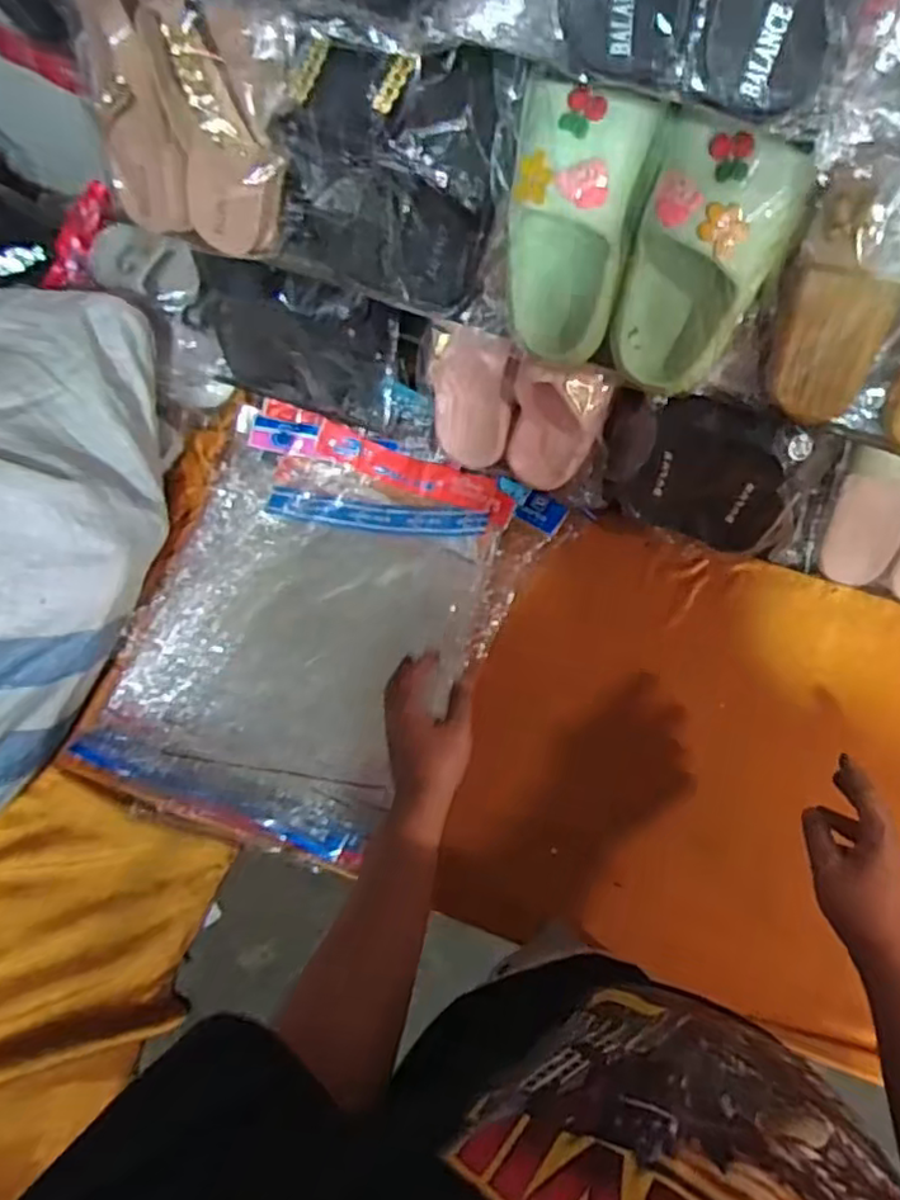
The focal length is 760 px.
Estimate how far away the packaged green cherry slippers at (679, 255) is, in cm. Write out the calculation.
Edges: (514, 161), (798, 227)
Real size ≈ 21.3 cm
Apparent size = √((798 − 514)² + (227 − 161)²) = 292 px
Depth = focal length × real size / apparent size = 760 × 21.3 / 292 = 55.4 cm
